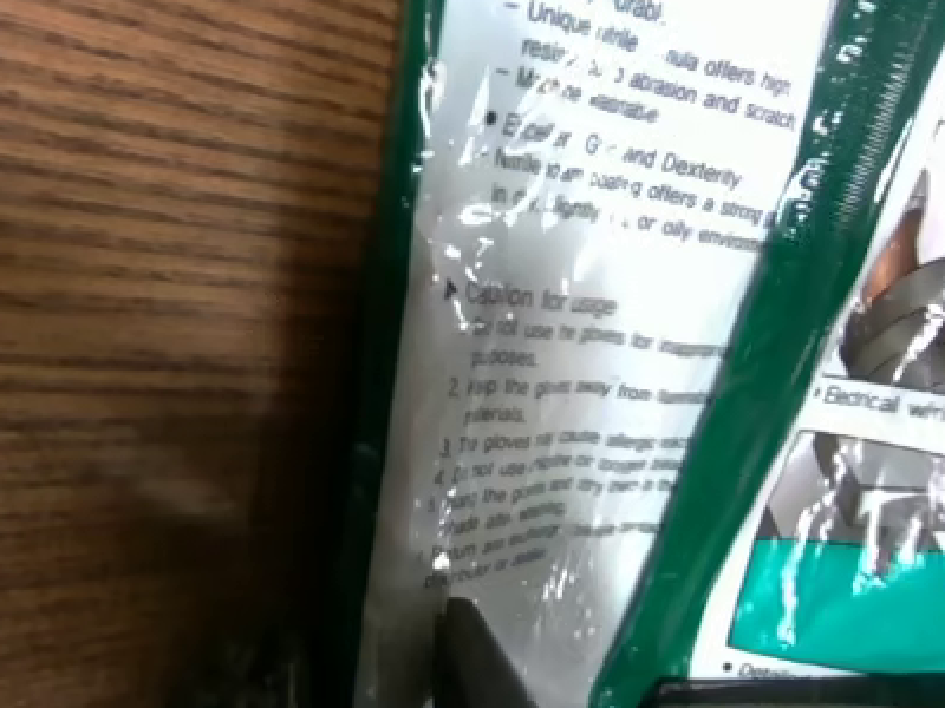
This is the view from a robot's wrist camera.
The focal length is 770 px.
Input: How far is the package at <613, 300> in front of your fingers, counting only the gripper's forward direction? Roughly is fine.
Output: It's 2 centimetres.
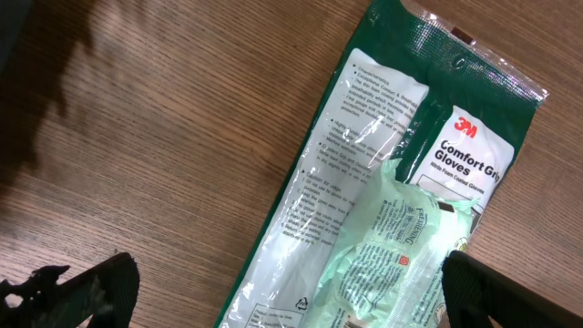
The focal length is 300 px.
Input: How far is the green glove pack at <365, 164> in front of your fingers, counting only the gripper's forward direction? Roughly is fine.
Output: It's 9 centimetres.
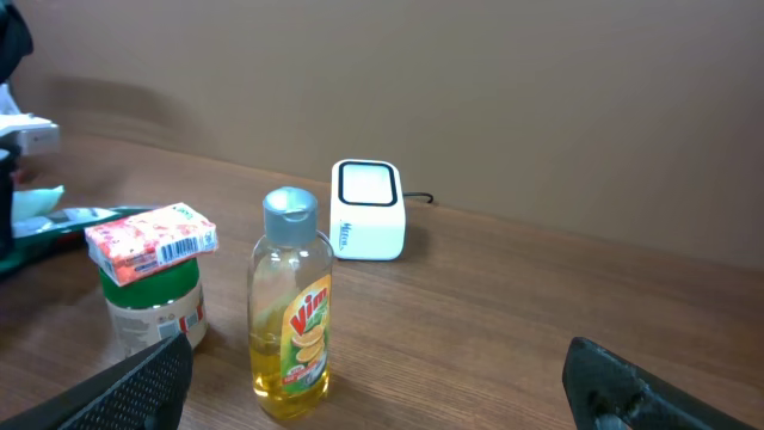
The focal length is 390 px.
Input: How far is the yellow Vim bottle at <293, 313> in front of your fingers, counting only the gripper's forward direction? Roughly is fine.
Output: It's 12 centimetres.
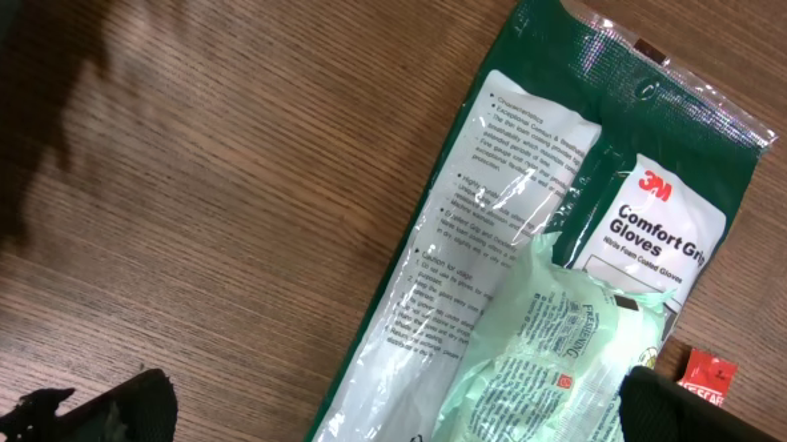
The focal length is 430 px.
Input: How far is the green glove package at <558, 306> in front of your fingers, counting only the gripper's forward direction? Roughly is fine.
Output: It's 6 centimetres.
